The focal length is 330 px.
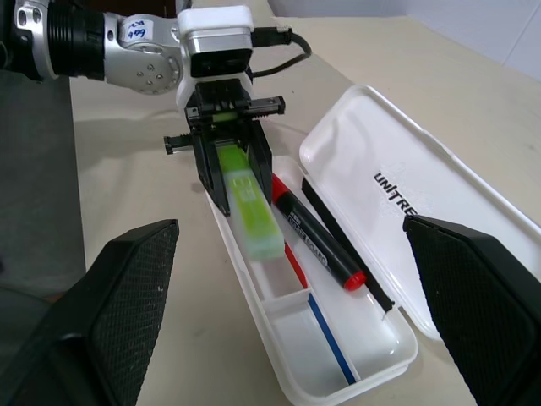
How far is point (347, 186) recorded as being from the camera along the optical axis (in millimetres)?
279

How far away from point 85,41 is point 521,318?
0.31 metres

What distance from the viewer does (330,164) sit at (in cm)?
29.0

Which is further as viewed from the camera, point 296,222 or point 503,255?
point 296,222

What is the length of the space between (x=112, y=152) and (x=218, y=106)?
14.3cm

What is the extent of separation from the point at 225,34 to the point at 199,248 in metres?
0.15

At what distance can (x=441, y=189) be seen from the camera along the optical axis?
236 millimetres

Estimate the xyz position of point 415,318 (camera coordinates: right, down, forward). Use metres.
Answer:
(0.105, 0.081, 0.231)

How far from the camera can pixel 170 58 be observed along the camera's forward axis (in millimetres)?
280

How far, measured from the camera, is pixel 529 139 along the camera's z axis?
1.460 ft

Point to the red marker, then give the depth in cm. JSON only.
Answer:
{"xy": [316, 241], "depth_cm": 25.5}

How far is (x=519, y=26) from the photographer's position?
0.65 metres

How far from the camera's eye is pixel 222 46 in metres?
0.20

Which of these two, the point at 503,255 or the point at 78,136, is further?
the point at 78,136

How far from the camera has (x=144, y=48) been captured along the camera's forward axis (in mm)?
269

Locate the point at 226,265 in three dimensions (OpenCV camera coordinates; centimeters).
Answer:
(-2.8, 4.7, 24.8)
